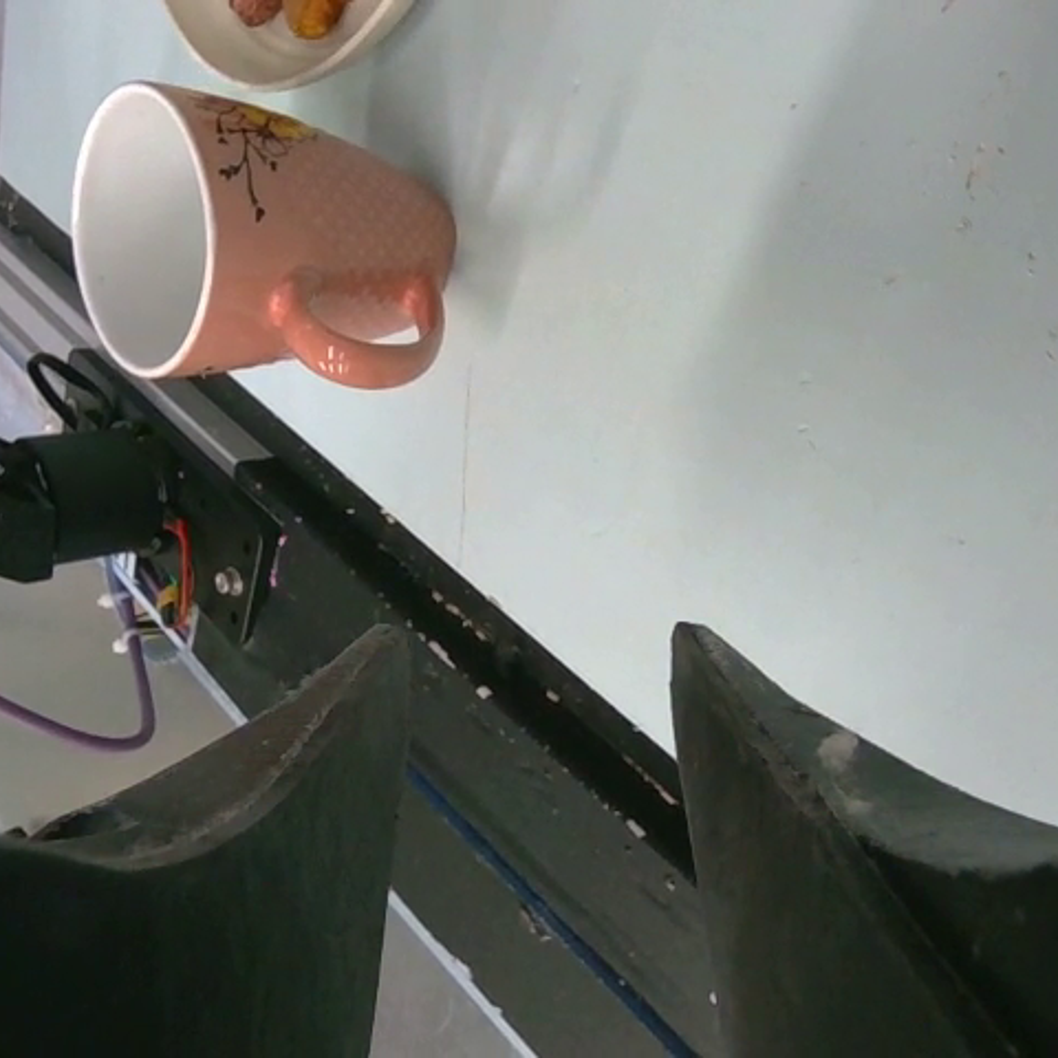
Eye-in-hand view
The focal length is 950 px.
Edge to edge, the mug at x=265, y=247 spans 2.9 inches.
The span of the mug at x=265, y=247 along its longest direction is 4.7 inches.
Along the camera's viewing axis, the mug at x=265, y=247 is 10.2 inches out.
